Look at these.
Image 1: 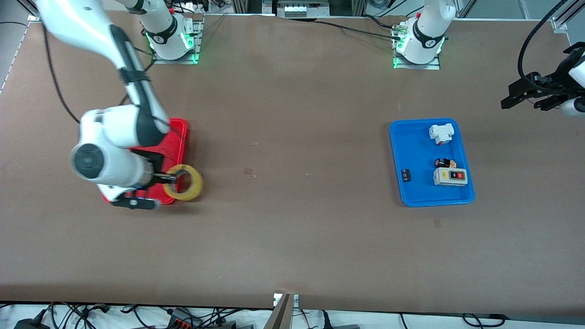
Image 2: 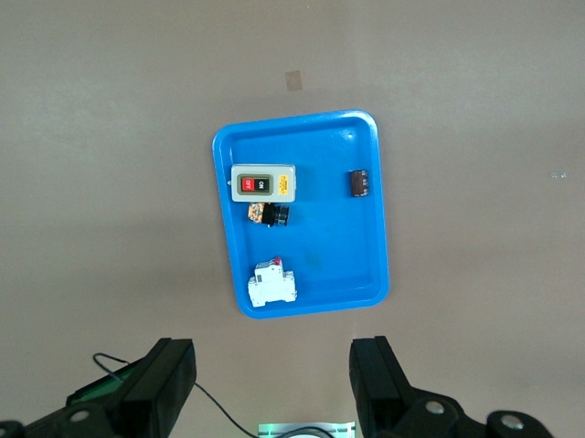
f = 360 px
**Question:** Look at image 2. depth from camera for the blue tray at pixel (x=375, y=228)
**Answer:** 23.2 inches

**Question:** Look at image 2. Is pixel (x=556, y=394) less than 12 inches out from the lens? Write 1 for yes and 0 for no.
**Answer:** 0

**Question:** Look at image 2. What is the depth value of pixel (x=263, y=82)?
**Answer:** 22.2 inches

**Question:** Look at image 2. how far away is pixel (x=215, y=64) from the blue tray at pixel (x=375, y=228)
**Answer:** 14.5 inches

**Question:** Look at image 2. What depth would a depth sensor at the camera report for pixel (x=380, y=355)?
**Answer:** 6.3 inches

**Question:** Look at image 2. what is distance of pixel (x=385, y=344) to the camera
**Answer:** 6.7 inches

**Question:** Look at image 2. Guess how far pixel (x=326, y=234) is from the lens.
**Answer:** 24.2 inches

